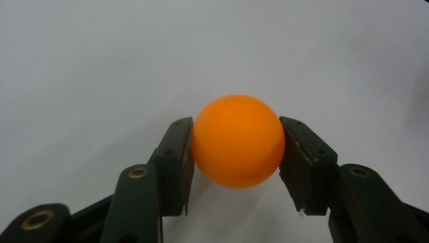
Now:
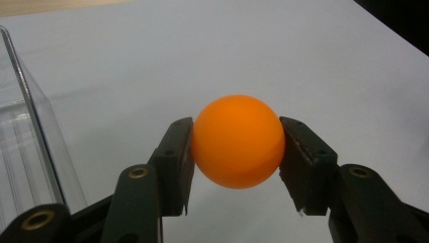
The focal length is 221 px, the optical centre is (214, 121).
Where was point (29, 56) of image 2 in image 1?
out of view
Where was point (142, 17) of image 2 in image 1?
out of view
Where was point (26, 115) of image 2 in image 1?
out of view
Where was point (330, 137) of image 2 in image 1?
hidden
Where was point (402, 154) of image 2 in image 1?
[381, 137]
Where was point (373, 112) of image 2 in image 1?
[332, 78]
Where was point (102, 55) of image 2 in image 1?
out of view
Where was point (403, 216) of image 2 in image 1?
on the gripper
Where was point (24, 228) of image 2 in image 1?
on the gripper
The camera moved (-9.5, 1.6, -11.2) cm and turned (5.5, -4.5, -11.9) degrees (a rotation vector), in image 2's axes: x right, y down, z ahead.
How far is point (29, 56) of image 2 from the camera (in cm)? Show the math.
In image 1: out of view, so can't triangulate
Depth by eye ≈ 21.4 cm
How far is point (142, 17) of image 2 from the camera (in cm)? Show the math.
In image 1: out of view, so can't triangulate
Depth by eye ≈ 28.2 cm
